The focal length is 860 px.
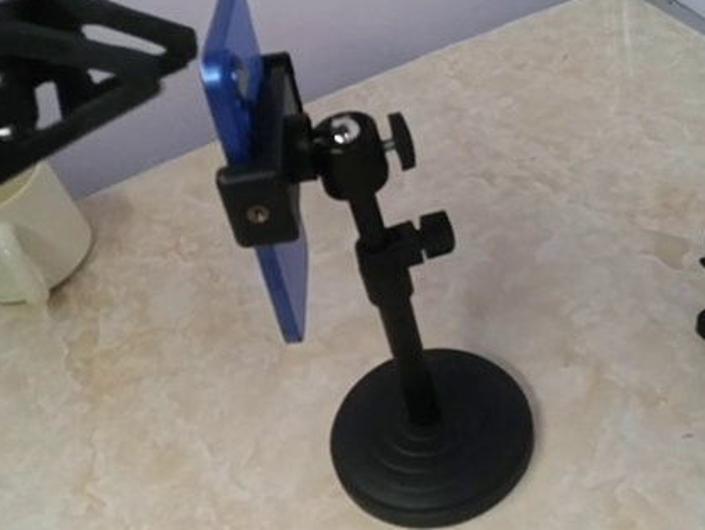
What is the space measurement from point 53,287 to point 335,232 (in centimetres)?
22.4

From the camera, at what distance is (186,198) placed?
701mm

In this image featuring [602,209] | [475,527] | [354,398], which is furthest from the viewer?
[602,209]

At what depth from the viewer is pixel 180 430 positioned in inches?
20.43

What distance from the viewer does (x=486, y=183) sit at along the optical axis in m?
0.626

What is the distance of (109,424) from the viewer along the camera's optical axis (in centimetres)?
53.7

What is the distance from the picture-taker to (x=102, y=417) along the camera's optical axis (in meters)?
0.543

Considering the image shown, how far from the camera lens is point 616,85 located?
681 millimetres

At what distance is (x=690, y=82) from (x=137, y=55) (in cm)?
49.8

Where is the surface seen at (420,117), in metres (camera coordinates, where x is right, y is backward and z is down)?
(0.056, -0.709, -0.122)

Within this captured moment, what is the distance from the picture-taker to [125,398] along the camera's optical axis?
550mm

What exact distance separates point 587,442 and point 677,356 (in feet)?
0.259

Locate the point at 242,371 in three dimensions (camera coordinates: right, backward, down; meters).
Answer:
(-0.070, -0.544, 0.068)

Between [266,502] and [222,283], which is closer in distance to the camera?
[266,502]

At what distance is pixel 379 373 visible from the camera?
49.4cm

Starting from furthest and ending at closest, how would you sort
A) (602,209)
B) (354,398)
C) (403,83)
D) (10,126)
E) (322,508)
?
(403,83) → (602,209) → (354,398) → (322,508) → (10,126)

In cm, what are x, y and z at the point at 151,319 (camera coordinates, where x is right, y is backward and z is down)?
(-14.3, -60.3, 3.8)

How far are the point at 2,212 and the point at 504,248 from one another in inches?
13.98

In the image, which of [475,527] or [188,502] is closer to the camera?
[475,527]

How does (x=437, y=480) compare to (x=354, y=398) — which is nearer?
(x=437, y=480)

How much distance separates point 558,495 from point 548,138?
31.2cm

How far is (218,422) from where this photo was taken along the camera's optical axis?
1.700 ft

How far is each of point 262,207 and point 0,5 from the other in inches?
5.84
